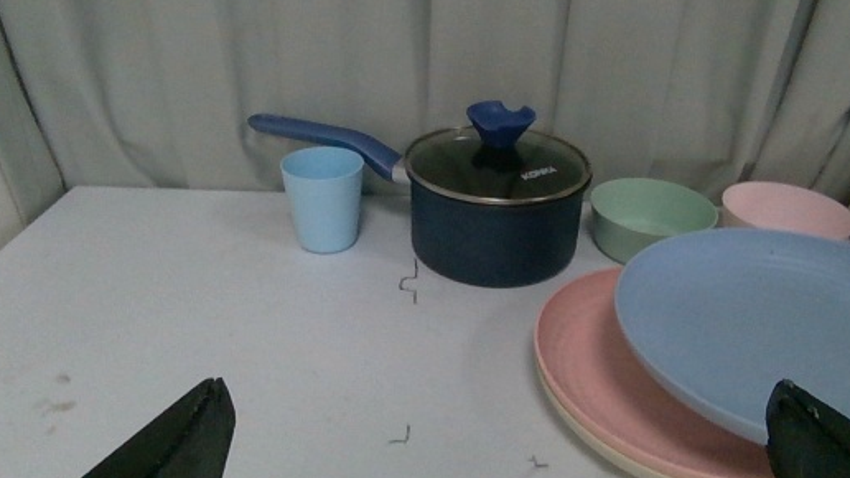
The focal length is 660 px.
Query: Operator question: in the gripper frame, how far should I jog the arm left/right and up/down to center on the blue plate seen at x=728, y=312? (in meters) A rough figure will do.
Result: 0.21 meters to the right, 0.21 meters down
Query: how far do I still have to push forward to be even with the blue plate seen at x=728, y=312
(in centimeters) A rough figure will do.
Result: roughly 31 centimeters
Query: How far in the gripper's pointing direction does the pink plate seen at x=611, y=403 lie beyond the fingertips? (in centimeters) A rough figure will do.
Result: roughly 26 centimeters
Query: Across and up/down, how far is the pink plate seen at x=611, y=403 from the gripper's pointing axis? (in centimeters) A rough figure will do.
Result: 12 centimeters to the right, 24 centimeters down
